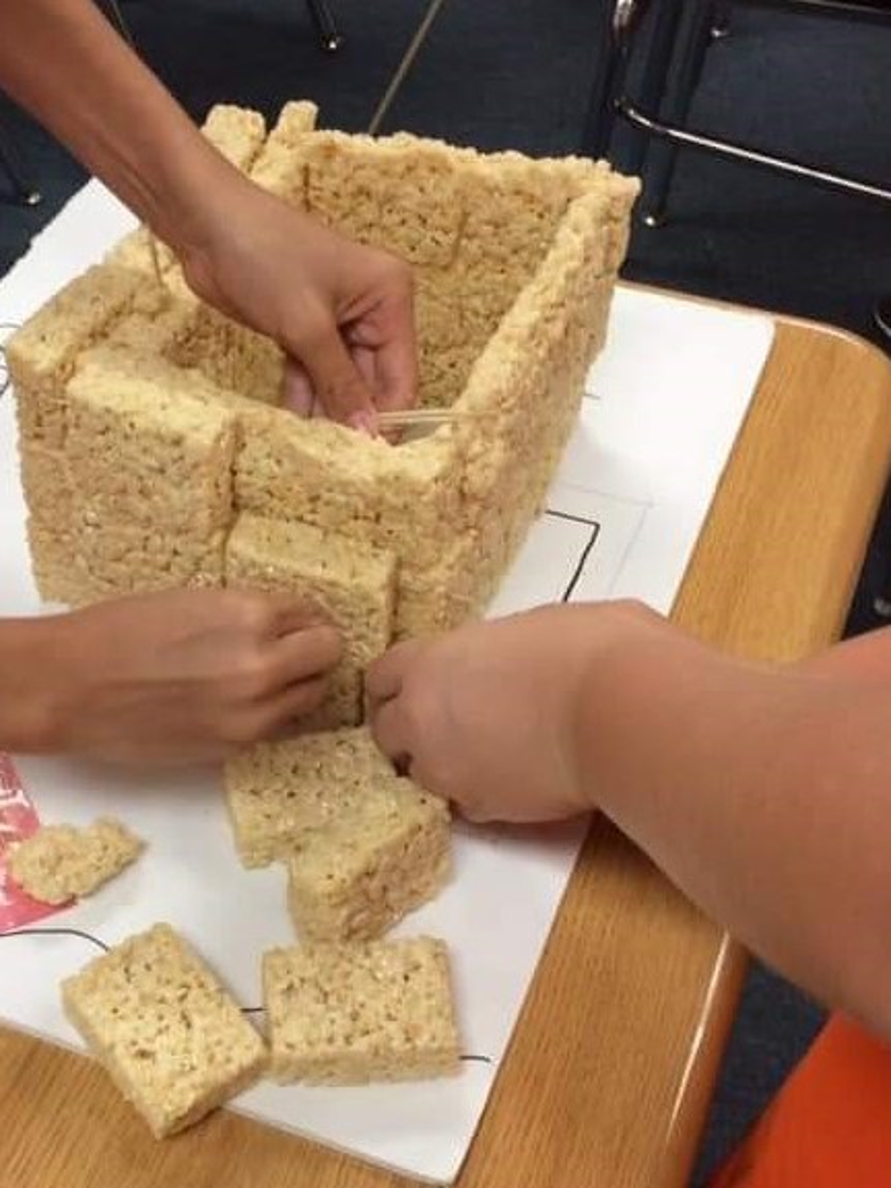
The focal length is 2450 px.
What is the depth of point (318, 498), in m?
0.809
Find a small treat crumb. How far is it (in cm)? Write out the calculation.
Position in the image: (73, 859)
Endpoints: (13, 875), (141, 840)
Apparent size = √((141 - 13)² + (875 - 840)²) = 133 px
True size ≈ 4.3 cm
Distance = focal length · true size / apparent size = 2450 · 4.3 / 133 = 79.2 cm
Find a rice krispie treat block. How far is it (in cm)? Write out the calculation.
Position in the image: (308, 790)
Endpoints: (229, 813), (392, 770)
Apparent size = √((392 - 229)² + (813 - 770)²) = 169 px
True size ≈ 5.5 cm
Distance = focal length · true size / apparent size = 2450 · 5.5 / 169 = 79.7 cm
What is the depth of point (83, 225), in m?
1.045
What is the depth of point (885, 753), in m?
0.637
